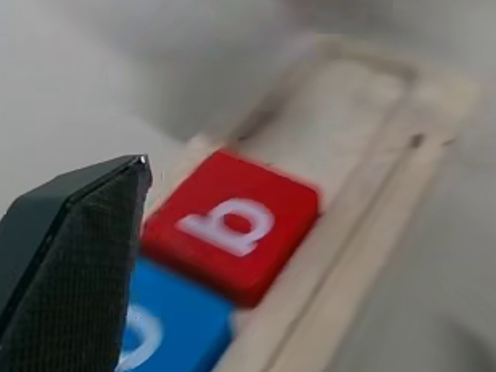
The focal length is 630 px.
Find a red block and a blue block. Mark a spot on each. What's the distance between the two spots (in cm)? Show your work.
Red block: at (235, 221), depth ≈ 14.0 cm
Blue block: at (177, 322), depth ≈ 12.1 cm
Offset in the image plane ≈ 2.0 cm
Depth offset = 14.0 − 12.1 = 1.9 cm
Total distance = √(offset in the image plane² + depth offset²) = √(2.0² + 1.9²) = 2.8 cm
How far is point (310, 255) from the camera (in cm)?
13.9
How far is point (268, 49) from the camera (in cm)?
20.9
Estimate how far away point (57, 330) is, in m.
0.069
